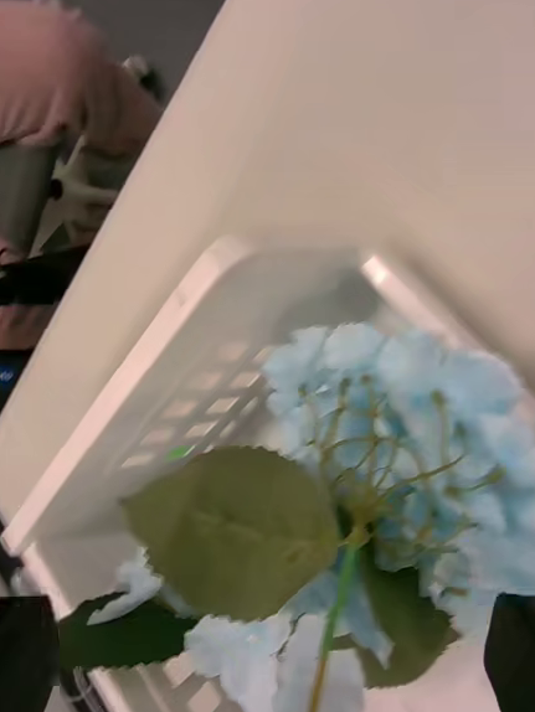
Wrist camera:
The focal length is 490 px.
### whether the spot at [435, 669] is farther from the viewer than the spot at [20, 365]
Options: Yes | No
No

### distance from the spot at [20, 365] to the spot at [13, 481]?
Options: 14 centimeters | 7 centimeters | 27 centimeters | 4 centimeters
14 centimeters

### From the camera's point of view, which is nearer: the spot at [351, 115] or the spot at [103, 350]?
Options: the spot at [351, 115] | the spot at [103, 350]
the spot at [351, 115]

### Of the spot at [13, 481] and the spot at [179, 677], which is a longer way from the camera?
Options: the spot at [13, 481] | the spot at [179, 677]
the spot at [13, 481]

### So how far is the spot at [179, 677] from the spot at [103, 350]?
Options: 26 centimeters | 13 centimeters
26 centimeters

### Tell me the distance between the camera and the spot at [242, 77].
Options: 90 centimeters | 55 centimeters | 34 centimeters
34 centimeters

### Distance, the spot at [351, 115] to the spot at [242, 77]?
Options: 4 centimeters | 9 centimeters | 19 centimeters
9 centimeters

